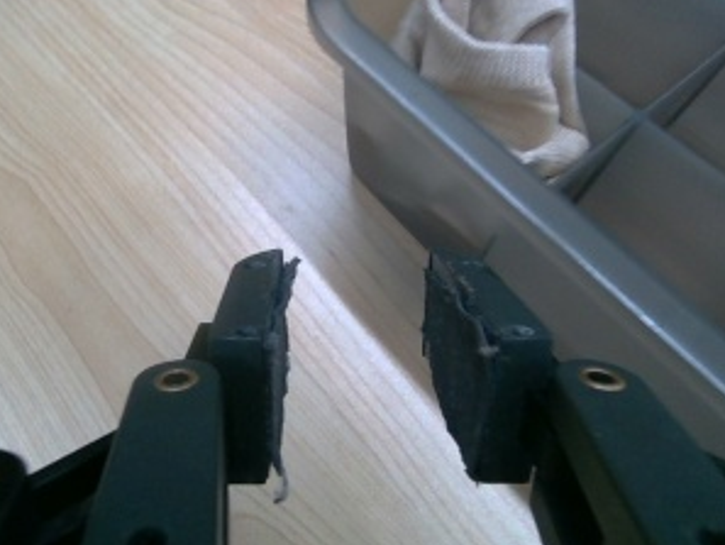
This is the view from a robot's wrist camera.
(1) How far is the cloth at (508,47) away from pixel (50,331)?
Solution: About 17.6 cm.
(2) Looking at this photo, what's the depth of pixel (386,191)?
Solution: Close to 19.0 cm.
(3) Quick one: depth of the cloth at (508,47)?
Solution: It's about 14.8 cm away.
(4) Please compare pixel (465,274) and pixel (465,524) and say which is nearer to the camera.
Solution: Pixel (465,274) is closer to the camera.
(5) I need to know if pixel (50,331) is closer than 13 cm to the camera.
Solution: no
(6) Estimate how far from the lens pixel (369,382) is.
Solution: Depth: 17.8 cm.
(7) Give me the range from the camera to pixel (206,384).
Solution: Depth: 6.7 cm.
